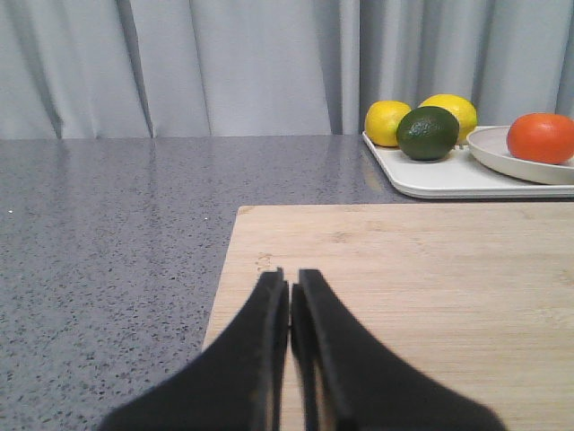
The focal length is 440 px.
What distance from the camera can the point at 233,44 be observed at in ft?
2.13

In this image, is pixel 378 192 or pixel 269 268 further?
pixel 378 192

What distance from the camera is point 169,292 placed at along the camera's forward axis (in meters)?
0.29

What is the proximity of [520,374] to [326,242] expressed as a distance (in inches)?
5.77

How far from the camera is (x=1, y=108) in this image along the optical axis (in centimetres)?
66.0

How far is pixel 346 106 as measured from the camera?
2.266ft

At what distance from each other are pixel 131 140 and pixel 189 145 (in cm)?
10.1

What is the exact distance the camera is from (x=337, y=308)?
9.6 cm

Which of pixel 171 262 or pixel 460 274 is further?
pixel 171 262

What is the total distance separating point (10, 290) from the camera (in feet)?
0.96

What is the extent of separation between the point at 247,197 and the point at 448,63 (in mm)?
420

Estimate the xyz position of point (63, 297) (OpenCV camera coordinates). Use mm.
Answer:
(-144, 65, 284)

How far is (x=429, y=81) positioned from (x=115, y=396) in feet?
2.13

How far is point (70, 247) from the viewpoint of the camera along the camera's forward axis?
0.35 m

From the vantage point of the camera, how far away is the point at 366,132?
0.62 metres

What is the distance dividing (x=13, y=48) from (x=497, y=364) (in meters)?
0.70

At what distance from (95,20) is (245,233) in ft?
1.50

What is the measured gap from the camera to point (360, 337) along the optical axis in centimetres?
8.2

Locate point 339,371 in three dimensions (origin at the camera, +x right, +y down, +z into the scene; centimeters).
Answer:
(0.8, 2.8, 7.0)

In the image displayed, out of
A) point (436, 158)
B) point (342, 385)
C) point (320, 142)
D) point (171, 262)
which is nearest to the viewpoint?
point (342, 385)

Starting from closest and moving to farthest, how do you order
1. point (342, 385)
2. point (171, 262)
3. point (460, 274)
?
point (342, 385) < point (460, 274) < point (171, 262)

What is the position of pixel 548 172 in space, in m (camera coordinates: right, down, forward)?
(0.255, -0.022, 0.434)
